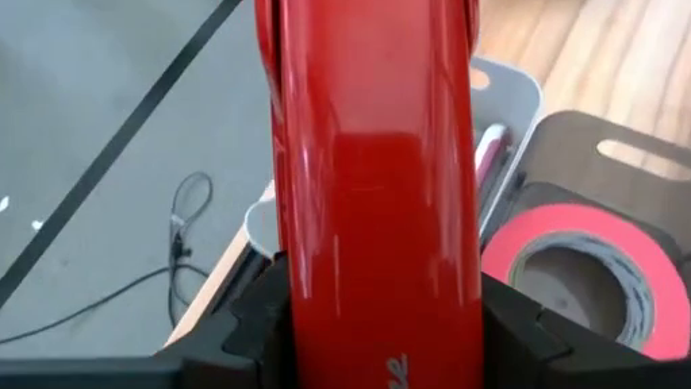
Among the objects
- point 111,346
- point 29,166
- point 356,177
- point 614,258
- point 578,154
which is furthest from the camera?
point 29,166

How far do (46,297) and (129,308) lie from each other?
270 millimetres

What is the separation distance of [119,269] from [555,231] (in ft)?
4.228

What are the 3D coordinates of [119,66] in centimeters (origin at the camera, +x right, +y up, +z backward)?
(-83.1, 46.9, -158.2)

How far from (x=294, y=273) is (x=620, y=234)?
0.908 ft

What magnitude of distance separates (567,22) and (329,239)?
447mm

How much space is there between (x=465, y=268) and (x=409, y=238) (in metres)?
0.010

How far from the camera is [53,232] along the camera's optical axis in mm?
1339

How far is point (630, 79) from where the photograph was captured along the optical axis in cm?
38.4

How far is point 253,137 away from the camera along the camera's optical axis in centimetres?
140.8

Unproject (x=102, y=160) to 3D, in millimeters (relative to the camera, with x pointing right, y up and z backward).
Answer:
(-811, 114, -1428)

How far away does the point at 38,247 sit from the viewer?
1.324m

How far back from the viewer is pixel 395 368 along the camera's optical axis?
6.3 cm

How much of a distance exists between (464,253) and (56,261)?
1539mm

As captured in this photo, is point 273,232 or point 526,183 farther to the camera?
point 526,183

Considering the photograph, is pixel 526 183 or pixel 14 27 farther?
pixel 14 27

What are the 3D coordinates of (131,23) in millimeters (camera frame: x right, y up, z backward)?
(-826, 660, -1663)

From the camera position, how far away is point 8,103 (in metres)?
1.565

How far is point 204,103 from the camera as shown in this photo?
4.850 ft

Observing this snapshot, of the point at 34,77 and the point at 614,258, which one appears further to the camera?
the point at 34,77

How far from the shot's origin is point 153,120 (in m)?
1.470

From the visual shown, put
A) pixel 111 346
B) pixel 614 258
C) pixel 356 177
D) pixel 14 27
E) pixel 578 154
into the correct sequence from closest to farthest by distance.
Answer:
1. pixel 356 177
2. pixel 614 258
3. pixel 578 154
4. pixel 111 346
5. pixel 14 27

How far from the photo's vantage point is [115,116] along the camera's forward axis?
1492 mm
